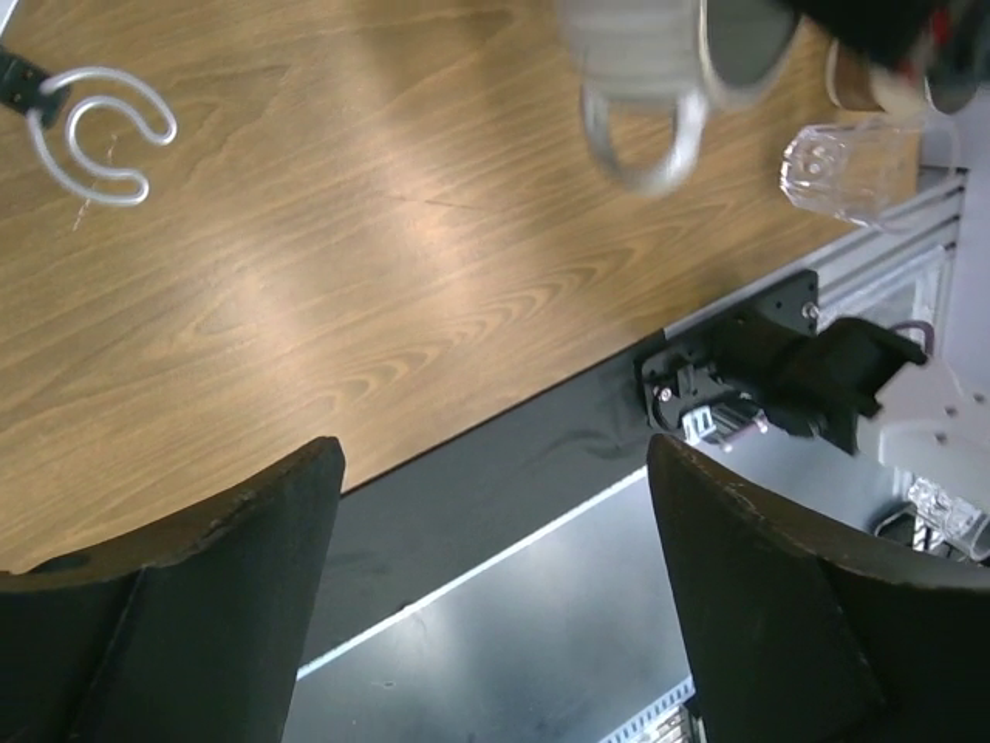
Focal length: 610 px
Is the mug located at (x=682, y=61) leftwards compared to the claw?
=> No.
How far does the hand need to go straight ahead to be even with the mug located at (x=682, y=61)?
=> 136 millimeters.
